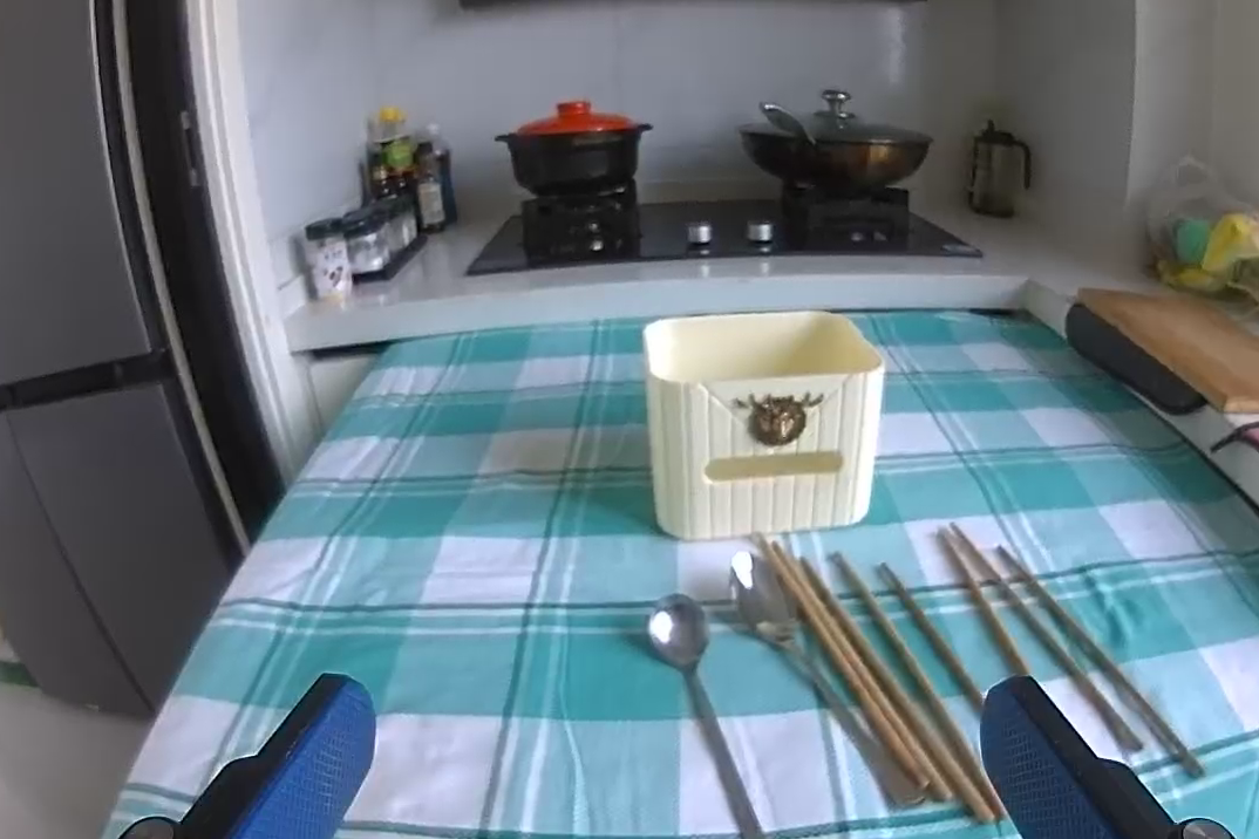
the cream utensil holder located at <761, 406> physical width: 15.6 centimeters
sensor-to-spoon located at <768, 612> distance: 43.3 centimeters
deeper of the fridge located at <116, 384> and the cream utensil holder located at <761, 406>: The fridge
